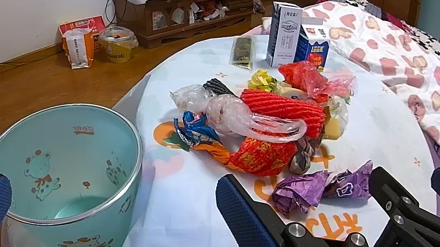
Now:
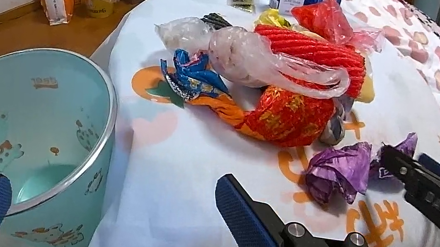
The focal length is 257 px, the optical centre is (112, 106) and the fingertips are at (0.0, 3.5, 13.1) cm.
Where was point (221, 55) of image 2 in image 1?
[213, 116]
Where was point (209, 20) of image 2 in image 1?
[210, 85]
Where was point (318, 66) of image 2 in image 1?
[281, 120]
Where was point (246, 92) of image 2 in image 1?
[234, 139]
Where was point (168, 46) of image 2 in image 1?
[179, 107]
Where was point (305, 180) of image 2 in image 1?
[272, 198]
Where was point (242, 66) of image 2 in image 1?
[226, 125]
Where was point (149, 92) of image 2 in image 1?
[166, 140]
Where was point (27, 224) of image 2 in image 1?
[74, 234]
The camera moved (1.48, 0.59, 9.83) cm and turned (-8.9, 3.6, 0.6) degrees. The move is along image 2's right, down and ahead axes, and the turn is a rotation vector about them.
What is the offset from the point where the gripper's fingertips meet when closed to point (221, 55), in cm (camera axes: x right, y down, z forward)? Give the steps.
Same point in image 1: (213, 116)
Lens distortion: significant, but it mostly cancels in the depth
Without the rotation = (213, 116) rotated by (8.9, -3.6, -0.6) degrees = (195, 75)
Shift in x = 195 − 221 = -26 px
Pixels from centre = 195 − 112 = 83 px
Depth = (focal length × move right − pixels from centre × move ahead) / shift = (257 × 1.48 − 83 × 9.83) / (-26) = (380.36 − 815.89) / (-26) = -435.53 / (-26) = 16.8 cm
Right of the camera ≈ 7.7 cm
Down from the camera ≈ -3.6 cm
Offset = (right, down, depth) − fingertips = (7.7, -3.6, 16.8) − (0.0, 3.5, 13.1) = (7.7, -7.1, 3.7) cm
If I closed now, would that point be between the fingertips? no
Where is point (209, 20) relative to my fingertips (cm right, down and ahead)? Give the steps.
Same point in image 1: (210, 85)
Lens distortion: too large to triangulate
Depth ≈ 25.3 cm
Right of the camera ≈ 10.5 cm
Down from the camera ≈ -9.3 cm
Offset = (right, down, depth) − fingertips = (10.5, -9.3, 25.3) − (0.0, 3.5, 13.1) = (10.5, -12.8, 12.2) cm
If I closed now, would that point be between the fingertips? no
